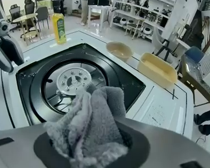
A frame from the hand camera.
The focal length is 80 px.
Which object has the greater depth, the beige bowl located at (120, 49) or the spot at (78, 15)? the spot at (78, 15)
What's the distance to the round silver burner located at (71, 80) from the camera position? 6.4 in
What's farther from the viewpoint: the spot at (145, 26) or the beige tray located at (157, 68)? the spot at (145, 26)
